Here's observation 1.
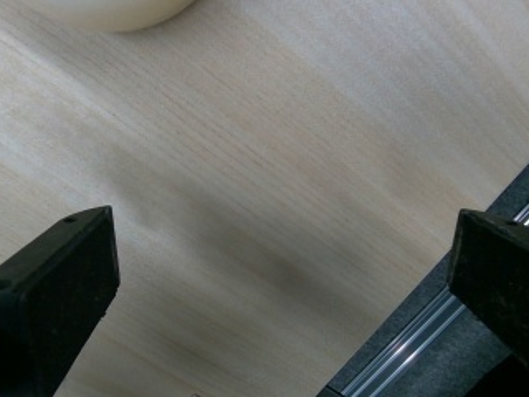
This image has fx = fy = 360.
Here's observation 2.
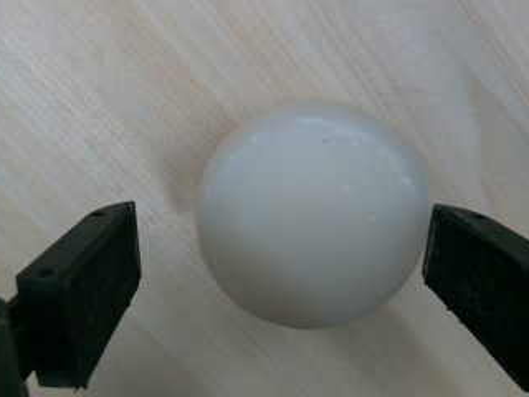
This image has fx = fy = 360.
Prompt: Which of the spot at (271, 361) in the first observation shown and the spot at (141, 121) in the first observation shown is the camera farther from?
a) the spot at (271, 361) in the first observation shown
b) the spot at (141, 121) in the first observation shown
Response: a)

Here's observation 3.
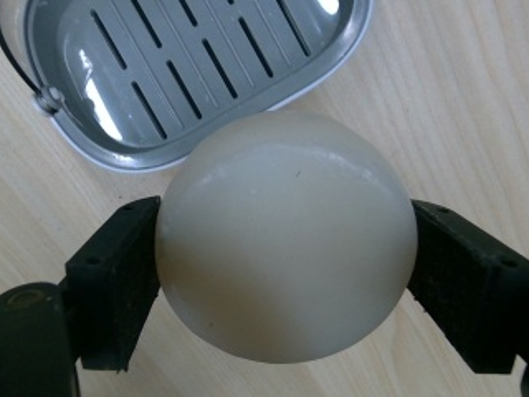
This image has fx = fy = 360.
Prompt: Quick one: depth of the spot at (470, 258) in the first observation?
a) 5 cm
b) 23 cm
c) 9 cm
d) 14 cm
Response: c)

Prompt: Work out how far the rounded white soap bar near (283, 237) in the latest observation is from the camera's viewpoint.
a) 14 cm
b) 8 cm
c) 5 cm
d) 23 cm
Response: b)

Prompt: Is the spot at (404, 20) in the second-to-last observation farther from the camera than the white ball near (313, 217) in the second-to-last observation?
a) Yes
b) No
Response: a)

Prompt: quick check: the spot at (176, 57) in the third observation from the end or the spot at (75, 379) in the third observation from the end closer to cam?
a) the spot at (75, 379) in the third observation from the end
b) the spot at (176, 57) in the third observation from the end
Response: b)

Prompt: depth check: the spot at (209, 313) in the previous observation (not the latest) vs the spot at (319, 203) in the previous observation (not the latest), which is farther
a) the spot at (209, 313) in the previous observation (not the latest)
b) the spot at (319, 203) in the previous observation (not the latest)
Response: a)

